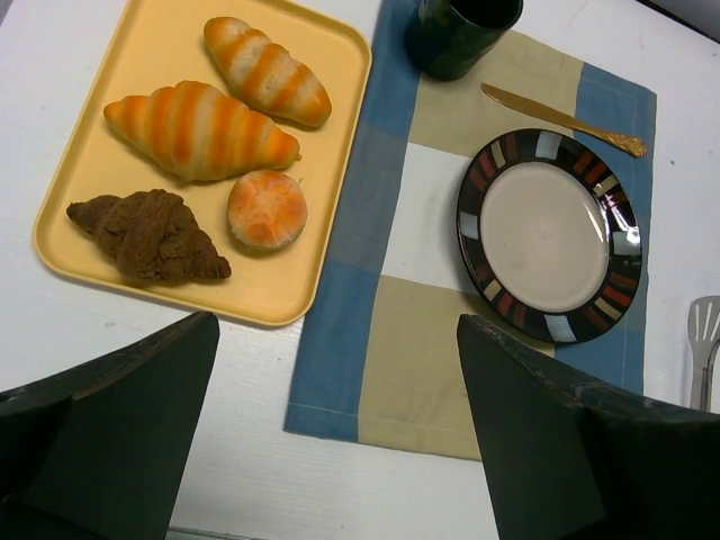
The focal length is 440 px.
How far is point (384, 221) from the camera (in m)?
0.417
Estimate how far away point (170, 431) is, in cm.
11.5
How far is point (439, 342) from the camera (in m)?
0.410
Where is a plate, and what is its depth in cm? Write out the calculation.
Position in the image: (548, 233)
Edge pixels: (502, 135), (595, 336)
Apparent size = √((595 − 502)² + (336 − 135)²) = 221 px
Actual size ≈ 22.2 cm
Distance = focal length × actual size ÷ apparent size = 440 × 22.2 ÷ 221 = 44.2 cm
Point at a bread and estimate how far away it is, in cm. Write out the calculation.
Position in the image: (263, 75)
Edge pixels: (204, 31), (326, 120)
Apparent size = √((326 − 204)² + (120 − 31)²) = 151 px
Actual size ≈ 13.0 cm
Distance = focal length × actual size ÷ apparent size = 440 × 13.0 ÷ 151 = 37.9 cm
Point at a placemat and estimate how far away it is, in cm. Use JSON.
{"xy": [378, 377], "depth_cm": 38.8}
